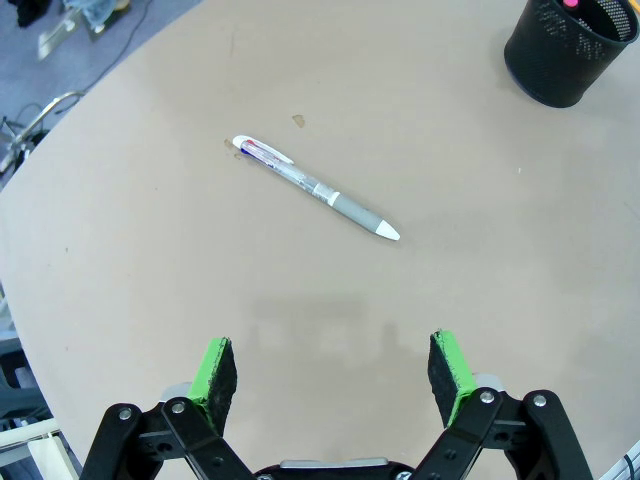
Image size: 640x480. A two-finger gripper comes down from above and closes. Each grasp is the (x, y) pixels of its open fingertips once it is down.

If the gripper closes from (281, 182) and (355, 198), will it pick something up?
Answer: No

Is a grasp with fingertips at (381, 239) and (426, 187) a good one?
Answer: No

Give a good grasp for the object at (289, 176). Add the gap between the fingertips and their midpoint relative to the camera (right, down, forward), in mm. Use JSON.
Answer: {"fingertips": [[285, 212], [349, 168]], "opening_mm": 55, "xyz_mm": [-2, -39, 253]}

